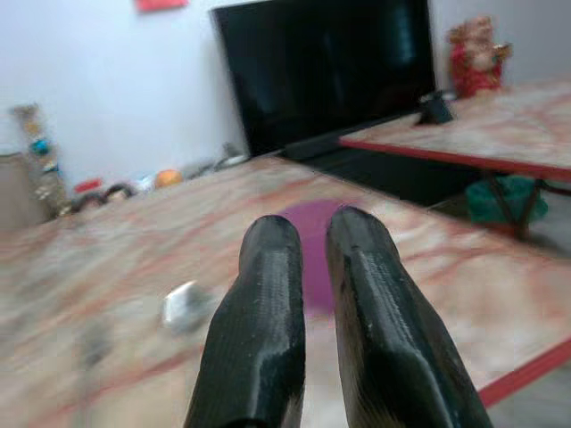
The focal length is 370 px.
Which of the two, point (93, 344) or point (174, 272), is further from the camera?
point (174, 272)

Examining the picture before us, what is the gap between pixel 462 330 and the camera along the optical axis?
0.839ft

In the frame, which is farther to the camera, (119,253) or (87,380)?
(119,253)

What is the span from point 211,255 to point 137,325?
14.0 cm

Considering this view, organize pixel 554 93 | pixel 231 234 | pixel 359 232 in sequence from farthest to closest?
pixel 554 93 → pixel 231 234 → pixel 359 232

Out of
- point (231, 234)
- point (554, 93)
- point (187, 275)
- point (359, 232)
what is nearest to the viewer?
point (359, 232)

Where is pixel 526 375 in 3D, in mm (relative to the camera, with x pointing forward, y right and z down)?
(222, 148, 100)

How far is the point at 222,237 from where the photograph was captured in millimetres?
527

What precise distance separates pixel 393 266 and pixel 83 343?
0.374 m

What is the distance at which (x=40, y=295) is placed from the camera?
48.4cm

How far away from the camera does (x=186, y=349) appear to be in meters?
0.305

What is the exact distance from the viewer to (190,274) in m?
0.440

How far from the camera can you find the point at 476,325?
257mm

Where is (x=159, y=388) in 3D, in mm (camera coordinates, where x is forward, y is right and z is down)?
(270, -97, 131)

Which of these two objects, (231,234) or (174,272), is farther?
(231,234)

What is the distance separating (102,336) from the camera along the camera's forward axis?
353mm

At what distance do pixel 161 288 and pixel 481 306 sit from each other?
33.1cm

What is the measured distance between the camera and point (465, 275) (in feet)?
1.035

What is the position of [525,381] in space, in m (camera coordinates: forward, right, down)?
(0.222, 0.148, 0.104)

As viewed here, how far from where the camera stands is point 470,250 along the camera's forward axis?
0.351 meters

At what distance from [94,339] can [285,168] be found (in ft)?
1.891

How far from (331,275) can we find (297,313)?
0.025 m

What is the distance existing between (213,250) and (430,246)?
27.6 centimetres
